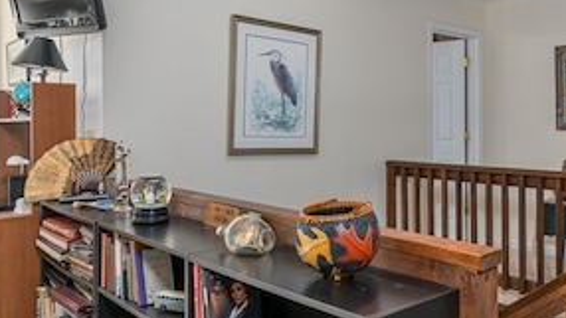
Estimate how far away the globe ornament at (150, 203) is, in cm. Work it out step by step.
Edge pixels: (150, 175), (150, 224)
Real size ≈ 20.8 cm
Size in the image = 224 - 175 = 49 px
Focal length ≈ 560 px
Distance from the camera = focal length · real size / size in the image = 560 · 20.8 / 49 = 237.7 cm
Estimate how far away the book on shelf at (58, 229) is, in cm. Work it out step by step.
Edge pixels: (41, 221), (80, 235)
Real size ≈ 20.8 cm
Size in the image = √((80 - 41)² + (235 - 221)²) = 41 px
Distance from the camera = focal length · real size / size in the image = 560 · 20.8 / 41 = 284.1 cm
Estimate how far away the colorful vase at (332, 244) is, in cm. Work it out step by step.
Edge pixels: (295, 238), (379, 238)
Real size ≈ 22.1 cm
Size in the image = 379 - 295 = 84 px
Distance from the camera = focal length · real size / size in the image = 560 · 22.1 / 84 = 147.3 cm
